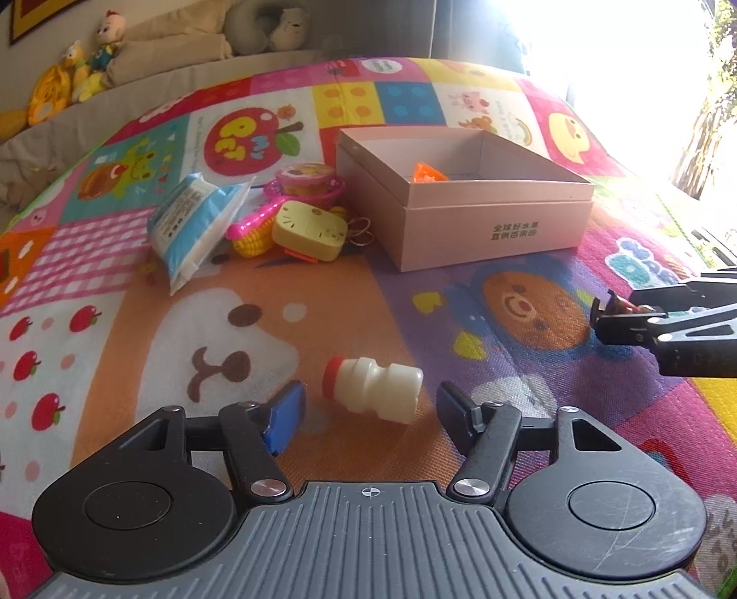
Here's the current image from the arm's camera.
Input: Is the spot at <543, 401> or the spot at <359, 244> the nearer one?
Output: The spot at <543, 401>
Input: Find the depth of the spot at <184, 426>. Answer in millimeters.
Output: ~82 mm
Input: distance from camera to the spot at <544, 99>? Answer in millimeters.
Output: ~539 mm
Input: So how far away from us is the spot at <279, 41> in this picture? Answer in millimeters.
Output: ~902 mm
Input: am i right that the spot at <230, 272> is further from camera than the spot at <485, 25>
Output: No
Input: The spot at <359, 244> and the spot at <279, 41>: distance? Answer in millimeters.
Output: ~1101 mm
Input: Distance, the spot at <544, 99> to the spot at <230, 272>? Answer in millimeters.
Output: ~667 mm
